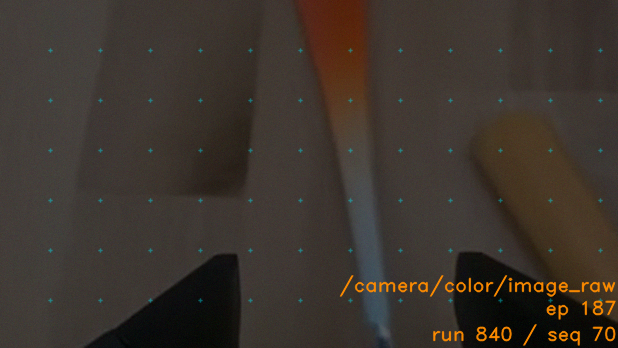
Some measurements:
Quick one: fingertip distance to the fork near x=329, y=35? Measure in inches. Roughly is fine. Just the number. 3
